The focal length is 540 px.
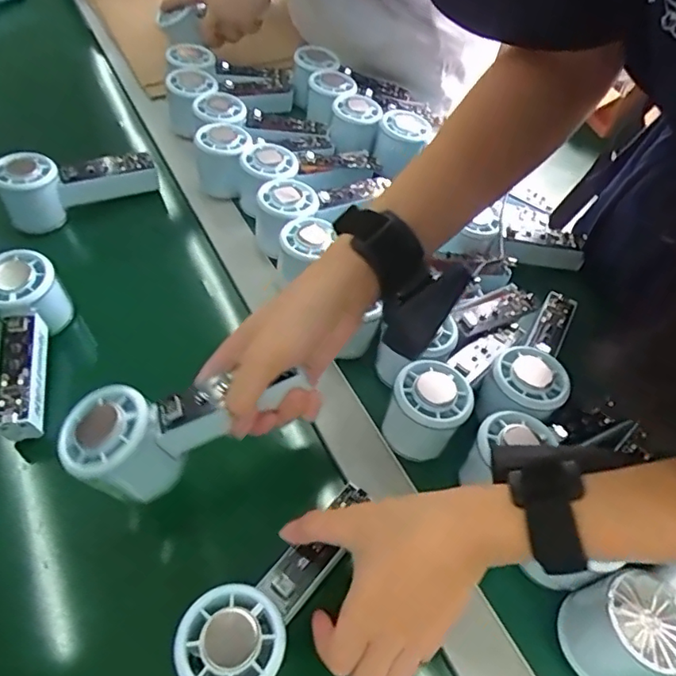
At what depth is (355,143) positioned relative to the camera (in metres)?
0.61

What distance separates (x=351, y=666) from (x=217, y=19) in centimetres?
72.3

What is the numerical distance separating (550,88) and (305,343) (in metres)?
0.23

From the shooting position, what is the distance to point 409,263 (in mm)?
340

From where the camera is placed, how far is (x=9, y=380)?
0.40 m

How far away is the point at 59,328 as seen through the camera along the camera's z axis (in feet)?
1.54

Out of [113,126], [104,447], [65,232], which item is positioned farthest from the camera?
[113,126]

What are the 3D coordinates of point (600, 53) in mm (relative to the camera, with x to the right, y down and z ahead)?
(169, -183, 344)

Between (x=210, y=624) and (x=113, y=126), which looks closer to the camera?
(x=210, y=624)

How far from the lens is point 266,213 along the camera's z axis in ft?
1.64

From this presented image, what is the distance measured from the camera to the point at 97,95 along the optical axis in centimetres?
161.4

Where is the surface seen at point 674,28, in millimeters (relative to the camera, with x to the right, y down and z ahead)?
(141, -130, 224)

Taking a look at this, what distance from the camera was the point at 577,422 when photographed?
399mm

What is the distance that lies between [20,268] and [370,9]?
49.4 cm

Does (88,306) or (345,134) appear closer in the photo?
(345,134)

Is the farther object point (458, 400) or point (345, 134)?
point (345, 134)

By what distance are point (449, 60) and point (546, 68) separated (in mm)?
366

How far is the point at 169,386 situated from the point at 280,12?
66.5 centimetres

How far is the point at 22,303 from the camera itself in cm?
42.4

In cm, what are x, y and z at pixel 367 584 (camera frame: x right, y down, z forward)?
(1.7, 13.9, 30.2)

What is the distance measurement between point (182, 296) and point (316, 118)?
16.88 inches

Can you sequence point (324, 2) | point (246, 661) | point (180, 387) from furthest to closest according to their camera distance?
point (180, 387), point (324, 2), point (246, 661)

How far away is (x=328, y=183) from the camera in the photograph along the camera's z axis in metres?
0.56
